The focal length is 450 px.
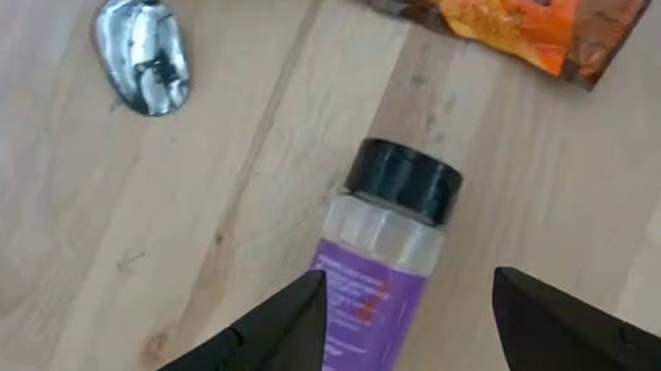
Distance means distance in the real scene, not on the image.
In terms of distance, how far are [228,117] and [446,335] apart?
0.467ft

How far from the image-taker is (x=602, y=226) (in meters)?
0.201

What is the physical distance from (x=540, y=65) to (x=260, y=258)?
0.154 m

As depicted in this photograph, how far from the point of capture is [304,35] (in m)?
0.210

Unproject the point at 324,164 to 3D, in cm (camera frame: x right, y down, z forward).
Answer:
(-0.2, -0.9, 20.7)

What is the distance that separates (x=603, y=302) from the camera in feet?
0.654

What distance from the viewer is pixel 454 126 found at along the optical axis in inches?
8.09

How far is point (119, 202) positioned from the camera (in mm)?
210

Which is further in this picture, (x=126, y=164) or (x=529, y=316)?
(x=126, y=164)

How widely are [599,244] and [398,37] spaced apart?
13.6cm

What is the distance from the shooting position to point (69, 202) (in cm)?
21.1

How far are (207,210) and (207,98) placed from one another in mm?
51

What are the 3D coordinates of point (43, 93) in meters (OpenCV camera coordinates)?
(-0.130, -0.042, 0.214)

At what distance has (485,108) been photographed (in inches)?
8.07

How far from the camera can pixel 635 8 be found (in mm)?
173

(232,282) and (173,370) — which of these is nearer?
(173,370)

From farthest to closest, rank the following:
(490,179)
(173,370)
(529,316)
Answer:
(490,179)
(529,316)
(173,370)
